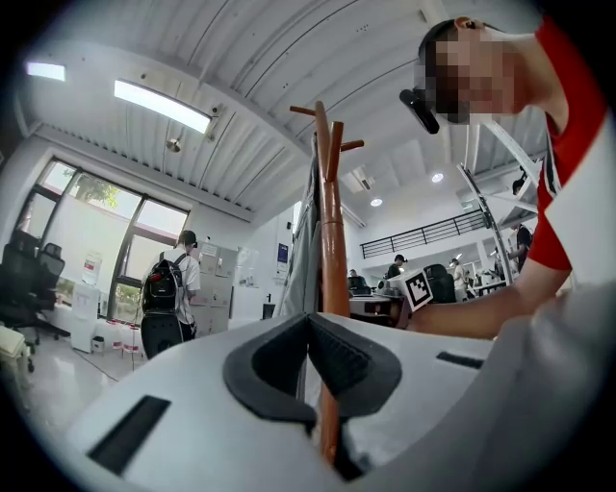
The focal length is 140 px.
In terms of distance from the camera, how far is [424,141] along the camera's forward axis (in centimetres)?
306.9

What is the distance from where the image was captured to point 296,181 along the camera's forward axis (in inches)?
81.77

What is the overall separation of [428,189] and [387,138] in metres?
5.63

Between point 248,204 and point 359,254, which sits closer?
point 248,204

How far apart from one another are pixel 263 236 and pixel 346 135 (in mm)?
2557

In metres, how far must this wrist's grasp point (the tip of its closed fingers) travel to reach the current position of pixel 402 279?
0.21

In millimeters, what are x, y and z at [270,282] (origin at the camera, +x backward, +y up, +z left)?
(-3059, -818, 812)

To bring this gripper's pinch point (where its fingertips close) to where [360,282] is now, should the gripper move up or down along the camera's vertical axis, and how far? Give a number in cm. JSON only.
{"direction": "down", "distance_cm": 49.0}

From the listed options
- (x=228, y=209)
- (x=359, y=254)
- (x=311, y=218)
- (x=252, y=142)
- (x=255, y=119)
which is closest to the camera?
(x=311, y=218)

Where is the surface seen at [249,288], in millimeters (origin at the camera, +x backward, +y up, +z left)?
(-2234, -726, 958)

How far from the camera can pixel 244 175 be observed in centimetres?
204.7

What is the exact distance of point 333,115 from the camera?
1249 millimetres

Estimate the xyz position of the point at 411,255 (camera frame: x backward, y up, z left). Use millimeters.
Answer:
(-5256, -432, -4262)

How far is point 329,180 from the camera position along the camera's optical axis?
22.4cm

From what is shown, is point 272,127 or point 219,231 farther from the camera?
point 219,231

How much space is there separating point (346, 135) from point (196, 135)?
6.168 ft

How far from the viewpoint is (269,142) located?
1.56m

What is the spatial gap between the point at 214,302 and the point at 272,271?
1.50 m

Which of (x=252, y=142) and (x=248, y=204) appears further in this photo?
(x=248, y=204)

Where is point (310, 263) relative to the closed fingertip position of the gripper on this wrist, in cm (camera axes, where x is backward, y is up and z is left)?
(-8.0, 2.8, 0.5)

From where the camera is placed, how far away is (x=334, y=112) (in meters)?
1.22

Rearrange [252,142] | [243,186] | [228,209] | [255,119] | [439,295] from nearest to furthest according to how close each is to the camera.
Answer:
[255,119] < [439,295] < [252,142] < [243,186] < [228,209]

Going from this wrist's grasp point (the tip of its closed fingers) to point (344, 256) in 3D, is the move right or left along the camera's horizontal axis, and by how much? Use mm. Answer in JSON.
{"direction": "right", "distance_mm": 38}

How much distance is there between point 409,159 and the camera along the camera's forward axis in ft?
12.62

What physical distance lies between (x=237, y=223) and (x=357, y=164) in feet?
8.08

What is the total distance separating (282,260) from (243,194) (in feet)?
5.66

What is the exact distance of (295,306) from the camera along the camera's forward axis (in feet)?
0.55
